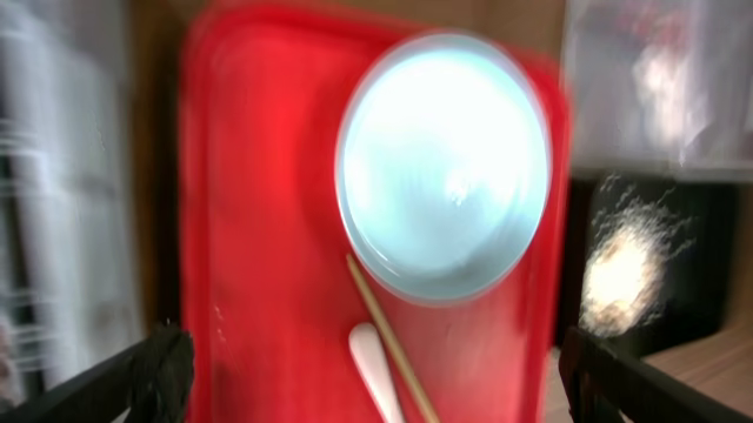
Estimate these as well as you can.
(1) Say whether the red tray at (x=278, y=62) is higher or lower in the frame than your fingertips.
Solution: Higher
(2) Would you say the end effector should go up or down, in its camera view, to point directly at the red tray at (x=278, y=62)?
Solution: Up
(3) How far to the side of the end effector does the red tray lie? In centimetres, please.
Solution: 5.9 cm to the left
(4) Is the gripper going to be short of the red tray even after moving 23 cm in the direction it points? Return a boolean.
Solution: False
